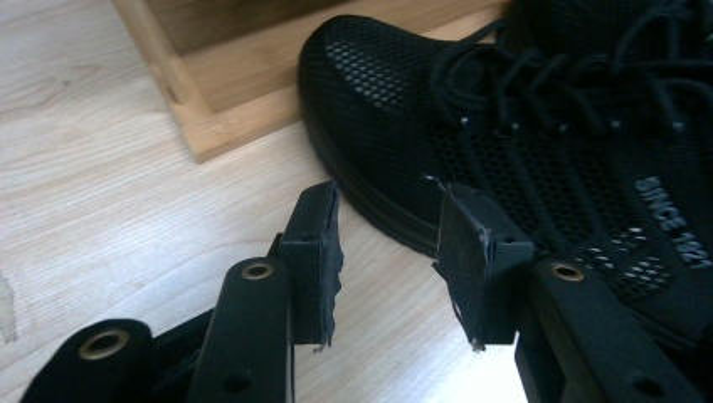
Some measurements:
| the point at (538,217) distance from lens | 0.147 meters |
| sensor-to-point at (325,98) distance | 0.182 meters |
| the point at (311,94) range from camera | 0.189 meters |
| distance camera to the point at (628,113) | 0.153 meters |
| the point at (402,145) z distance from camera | 0.167 meters |
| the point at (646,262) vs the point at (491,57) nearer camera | The point at (646,262) |
